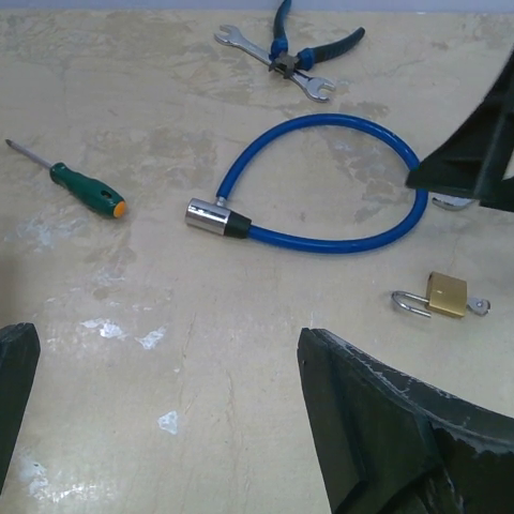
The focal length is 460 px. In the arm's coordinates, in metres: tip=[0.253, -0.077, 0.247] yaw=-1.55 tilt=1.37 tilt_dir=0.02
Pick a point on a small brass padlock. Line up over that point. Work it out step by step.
Small brass padlock: pixel (447, 300)
Spot straight below the gripper: (172, 446)
Error right in the image ≈ 0.242 m
Error up in the image ≈ 0.121 m
Image right, in the arm's axes = (cos(yaw), sin(yaw)) = (cos(-1.55), sin(-1.55)) = (0.021, -1.000)
Image up, in the arm's axes = (-sin(yaw), cos(yaw)) = (1.000, 0.021)
Move = error right × image right + error up × image up = 0.242 × (0.021, -1.000) + 0.121 × (1.000, 0.021) = (0.126, -0.239) m
Target = tip + move = (0.253, -0.077) + (0.126, -0.239) = (0.379, -0.316) m
Distance to move = √(0.126² + (-0.239)²) = 0.270 m
Lined up already (within 0.02 m)? 0.270 ≥ 0.02, so no
